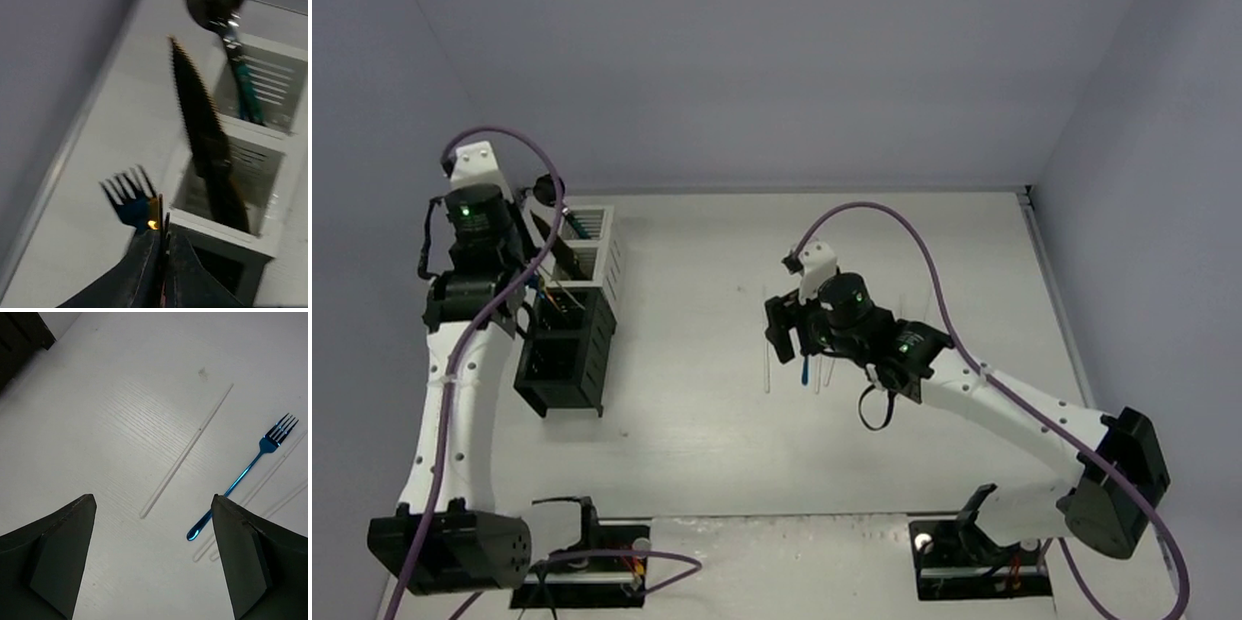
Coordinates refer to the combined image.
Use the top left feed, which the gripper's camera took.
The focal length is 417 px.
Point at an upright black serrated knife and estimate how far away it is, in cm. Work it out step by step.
Pixel: (202, 139)
Endpoints: (188, 140), (224, 131)
Size in pixels = √((224 − 188)² + (140 − 131)²) = 37 px
True size ≈ 3.0 cm
Depth = focal length × true size / size in pixels = 417 × 3.0 / 37 = 33.8 cm
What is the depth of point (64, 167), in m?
0.488
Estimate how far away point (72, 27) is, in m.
0.469
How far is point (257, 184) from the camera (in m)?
0.415
